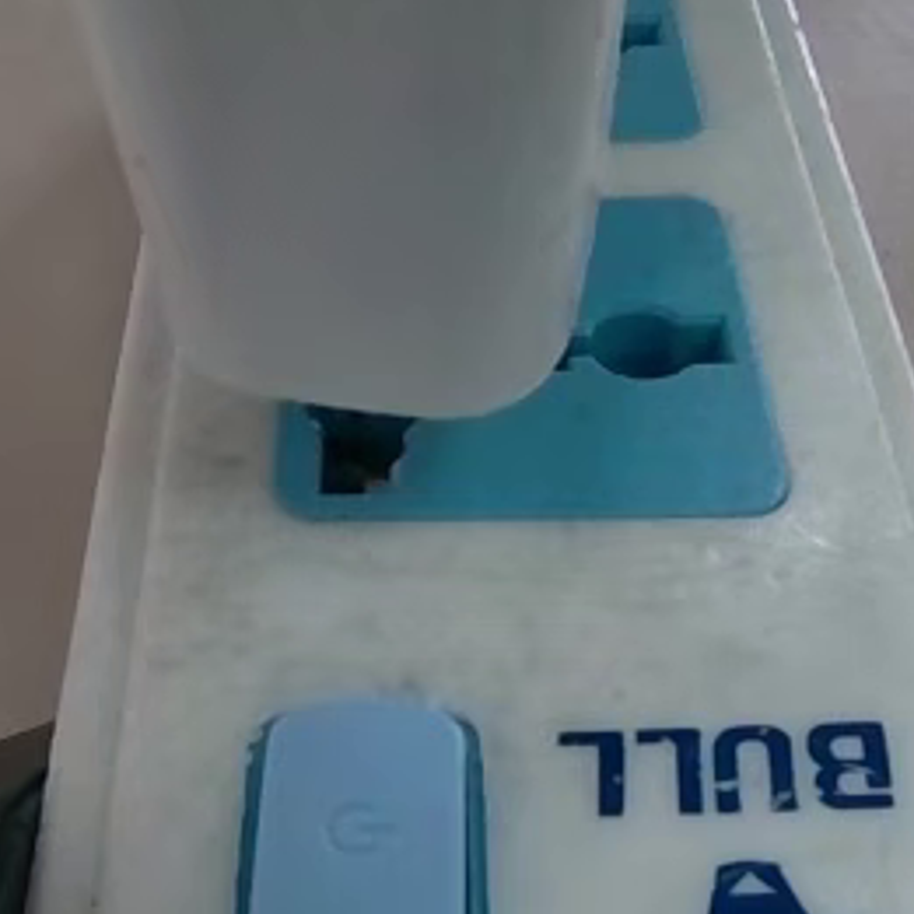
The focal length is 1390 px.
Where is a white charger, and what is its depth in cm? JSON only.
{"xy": [341, 99], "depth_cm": 6.3}
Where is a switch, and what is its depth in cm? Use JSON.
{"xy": [362, 877], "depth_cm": 7.1}
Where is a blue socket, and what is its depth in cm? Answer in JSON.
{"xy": [653, 393], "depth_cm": 9.4}
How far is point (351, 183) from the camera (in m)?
0.069
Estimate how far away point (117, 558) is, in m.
0.088
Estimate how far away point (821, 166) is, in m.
0.110
